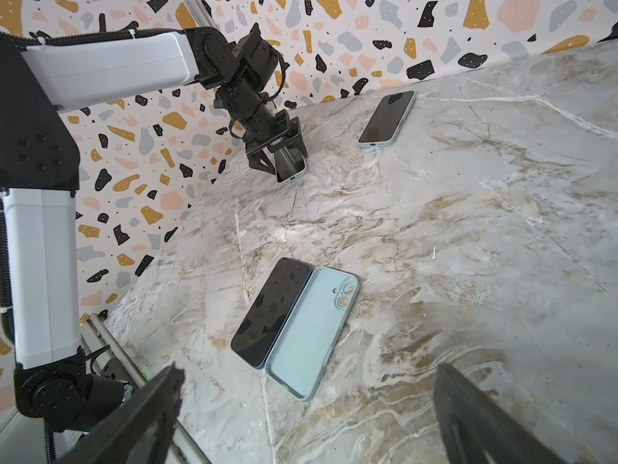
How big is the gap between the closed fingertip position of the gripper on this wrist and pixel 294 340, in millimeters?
253

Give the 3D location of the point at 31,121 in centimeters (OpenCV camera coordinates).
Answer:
(-27.4, -10.3, 25.4)

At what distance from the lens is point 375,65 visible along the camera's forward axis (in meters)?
0.619

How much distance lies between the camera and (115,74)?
1.005 feet

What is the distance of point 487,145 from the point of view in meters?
0.378

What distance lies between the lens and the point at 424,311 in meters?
0.287

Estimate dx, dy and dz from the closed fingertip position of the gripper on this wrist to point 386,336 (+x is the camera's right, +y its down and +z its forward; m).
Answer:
(0.087, 0.059, 0.196)

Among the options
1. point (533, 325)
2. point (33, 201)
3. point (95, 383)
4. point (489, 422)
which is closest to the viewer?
point (489, 422)

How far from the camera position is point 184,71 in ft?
1.171

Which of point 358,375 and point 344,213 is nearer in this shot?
point 358,375

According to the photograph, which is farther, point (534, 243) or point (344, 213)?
point (344, 213)

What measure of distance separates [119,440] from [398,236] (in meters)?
0.342

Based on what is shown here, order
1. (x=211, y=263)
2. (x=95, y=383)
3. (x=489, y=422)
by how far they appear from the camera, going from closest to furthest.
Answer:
(x=489, y=422) < (x=95, y=383) < (x=211, y=263)

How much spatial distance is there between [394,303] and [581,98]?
1.215ft

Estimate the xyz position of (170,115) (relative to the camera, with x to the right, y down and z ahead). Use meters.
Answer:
(-0.378, -0.299, 0.706)

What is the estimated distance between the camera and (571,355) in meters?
0.216

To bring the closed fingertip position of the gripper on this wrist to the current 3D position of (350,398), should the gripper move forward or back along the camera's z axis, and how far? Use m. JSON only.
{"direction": "forward", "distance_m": 0.176}

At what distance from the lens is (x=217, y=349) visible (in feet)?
1.270

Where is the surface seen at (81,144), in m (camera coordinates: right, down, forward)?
(-0.509, -0.183, 0.576)

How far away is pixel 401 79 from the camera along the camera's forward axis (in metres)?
0.612

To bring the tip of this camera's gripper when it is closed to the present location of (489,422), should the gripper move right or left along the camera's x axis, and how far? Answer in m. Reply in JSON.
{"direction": "right", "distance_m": 0.048}

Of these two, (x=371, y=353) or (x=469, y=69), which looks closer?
(x=371, y=353)

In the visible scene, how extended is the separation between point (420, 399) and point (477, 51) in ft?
1.939

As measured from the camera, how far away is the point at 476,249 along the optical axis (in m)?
0.300

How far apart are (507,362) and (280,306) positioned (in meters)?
0.257

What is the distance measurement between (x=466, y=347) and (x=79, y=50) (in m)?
0.494

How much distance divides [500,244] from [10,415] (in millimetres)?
920
